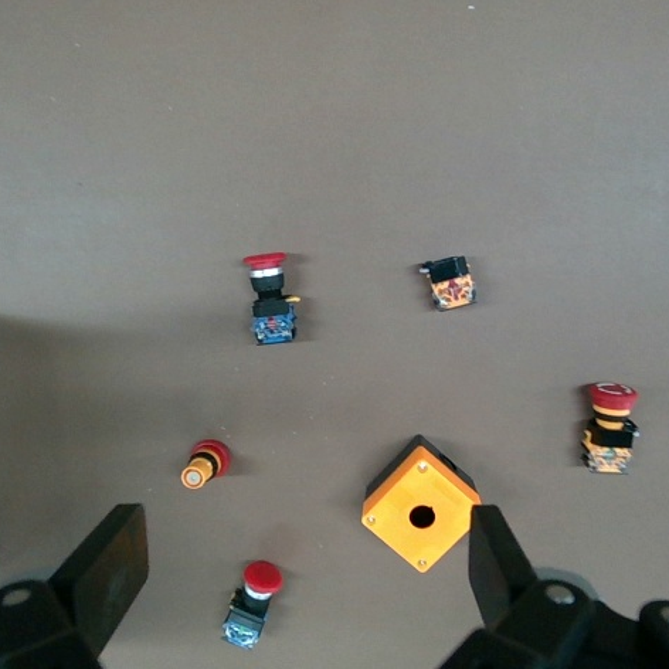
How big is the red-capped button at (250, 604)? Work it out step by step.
True size ≈ 8.2 cm
Edges: (234, 643), (269, 562)
Apparent size = √((269 - 234)² + (643 - 562)²) = 88 px
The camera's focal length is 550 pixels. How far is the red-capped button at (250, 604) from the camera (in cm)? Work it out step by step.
Depth = focal length · true size / apparent size = 550 · 8.2 / 88 = 51.2 cm
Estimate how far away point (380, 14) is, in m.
0.46
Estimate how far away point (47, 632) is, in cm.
9.2
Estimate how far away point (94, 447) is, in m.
0.54
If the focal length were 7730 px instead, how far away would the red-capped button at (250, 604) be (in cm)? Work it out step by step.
Depth = focal length · true size / apparent size = 7730 · 8.2 / 88 = 720.3 cm
